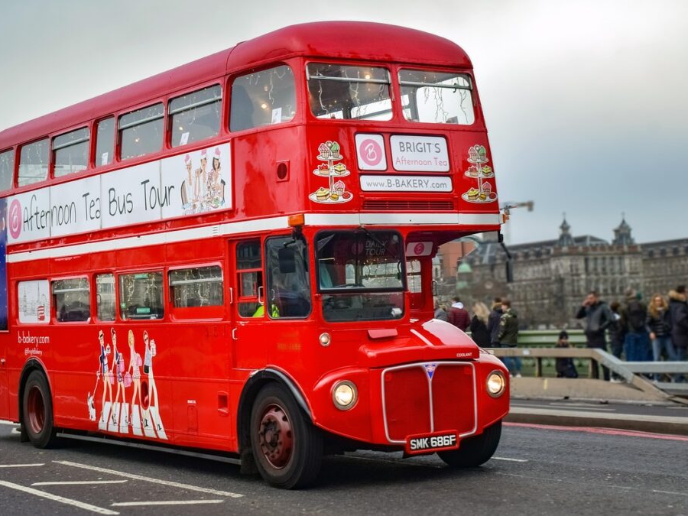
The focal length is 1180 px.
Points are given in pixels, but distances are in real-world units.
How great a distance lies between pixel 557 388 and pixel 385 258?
39.2 feet

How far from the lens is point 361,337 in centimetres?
1050

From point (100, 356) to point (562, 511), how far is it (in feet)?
23.3

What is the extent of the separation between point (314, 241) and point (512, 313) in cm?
1325

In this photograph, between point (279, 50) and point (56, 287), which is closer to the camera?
point (279, 50)

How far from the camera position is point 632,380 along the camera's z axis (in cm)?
2011

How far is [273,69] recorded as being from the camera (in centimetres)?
1109

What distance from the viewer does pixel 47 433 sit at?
15.3 m

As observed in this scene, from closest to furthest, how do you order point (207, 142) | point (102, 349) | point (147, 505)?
1. point (147, 505)
2. point (207, 142)
3. point (102, 349)

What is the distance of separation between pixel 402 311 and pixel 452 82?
7.91 ft

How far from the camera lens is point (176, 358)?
12.5 m

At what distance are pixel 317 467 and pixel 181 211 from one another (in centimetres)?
343

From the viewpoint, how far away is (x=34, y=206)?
15513 millimetres

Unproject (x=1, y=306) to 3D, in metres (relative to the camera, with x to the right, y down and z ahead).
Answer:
(-4.83, 0.69, 16.61)

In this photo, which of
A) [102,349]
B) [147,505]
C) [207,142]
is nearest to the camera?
[147,505]

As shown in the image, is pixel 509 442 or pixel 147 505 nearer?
pixel 147 505

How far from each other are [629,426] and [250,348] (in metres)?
6.46

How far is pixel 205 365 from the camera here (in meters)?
12.0

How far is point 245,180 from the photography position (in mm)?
11226

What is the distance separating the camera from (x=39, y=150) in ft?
51.2

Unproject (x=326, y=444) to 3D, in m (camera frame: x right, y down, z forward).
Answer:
(-0.15, 1.67, 10.54)

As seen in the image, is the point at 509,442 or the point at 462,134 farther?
the point at 509,442

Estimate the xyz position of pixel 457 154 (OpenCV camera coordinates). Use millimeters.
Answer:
(1084, -986, 11266)
